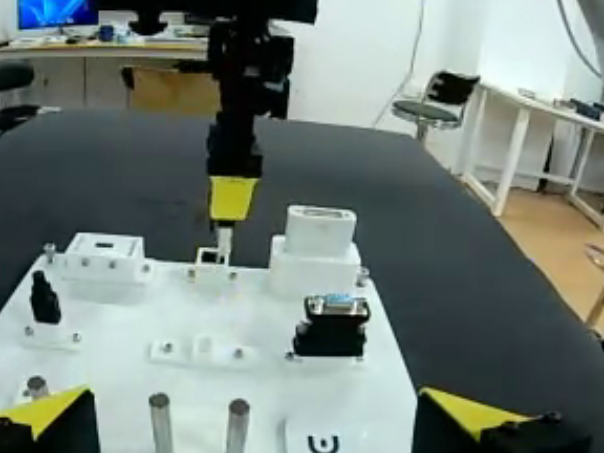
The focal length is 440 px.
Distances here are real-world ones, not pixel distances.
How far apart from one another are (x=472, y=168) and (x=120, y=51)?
2399 mm

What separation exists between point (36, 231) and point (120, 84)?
2844mm

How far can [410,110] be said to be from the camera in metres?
2.12

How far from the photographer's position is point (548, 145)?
3.01m

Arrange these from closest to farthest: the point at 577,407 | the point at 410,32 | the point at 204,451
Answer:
1. the point at 204,451
2. the point at 577,407
3. the point at 410,32

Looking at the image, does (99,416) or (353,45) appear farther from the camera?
(353,45)

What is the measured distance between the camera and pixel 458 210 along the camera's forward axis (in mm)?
509

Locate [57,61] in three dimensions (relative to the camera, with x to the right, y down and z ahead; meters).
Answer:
(-1.709, -1.195, 2.645)

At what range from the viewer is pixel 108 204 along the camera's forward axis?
40.1 cm

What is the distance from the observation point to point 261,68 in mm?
188

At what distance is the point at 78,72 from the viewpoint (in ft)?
8.88

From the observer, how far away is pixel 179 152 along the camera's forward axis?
0.56 m

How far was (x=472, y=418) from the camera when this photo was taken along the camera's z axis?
0.10 meters

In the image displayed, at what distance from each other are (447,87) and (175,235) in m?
1.88

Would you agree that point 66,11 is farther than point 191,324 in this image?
Yes

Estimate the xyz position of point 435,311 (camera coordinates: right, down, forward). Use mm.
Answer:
(100, 62, 316)

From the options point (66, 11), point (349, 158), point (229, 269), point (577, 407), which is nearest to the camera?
point (577, 407)

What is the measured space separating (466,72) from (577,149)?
4.401 ft

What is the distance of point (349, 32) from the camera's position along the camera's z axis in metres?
2.87

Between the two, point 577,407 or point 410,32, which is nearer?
point 577,407

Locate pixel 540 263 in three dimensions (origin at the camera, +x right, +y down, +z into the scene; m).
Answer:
(1.300, 0.191, 2.152)

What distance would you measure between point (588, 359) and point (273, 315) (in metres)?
0.25

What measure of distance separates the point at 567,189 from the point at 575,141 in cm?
40.8
